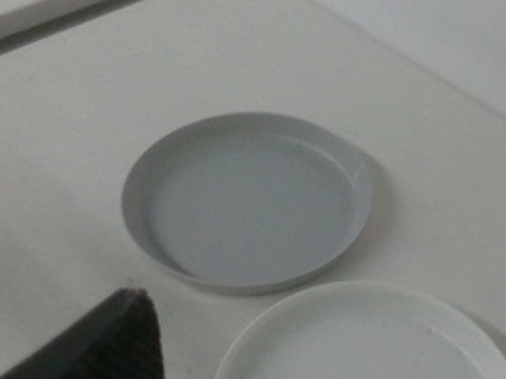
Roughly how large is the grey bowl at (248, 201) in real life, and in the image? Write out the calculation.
True size ≈ 18.8 cm
Edge pixels: (121, 203), (376, 203)
Apparent size = 376 - 121 = 255 px
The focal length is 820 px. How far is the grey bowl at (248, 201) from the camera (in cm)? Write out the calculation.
Distance = focal length · true size / apparent size = 820 · 18.8 / 255 = 60.5 cm
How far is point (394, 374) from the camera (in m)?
0.526
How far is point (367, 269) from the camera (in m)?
0.587
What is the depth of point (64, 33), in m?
0.767
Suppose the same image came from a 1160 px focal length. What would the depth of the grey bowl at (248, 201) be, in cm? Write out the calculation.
Distance = focal length · true size / apparent size = 1160 · 18.8 / 255 = 85.5 cm
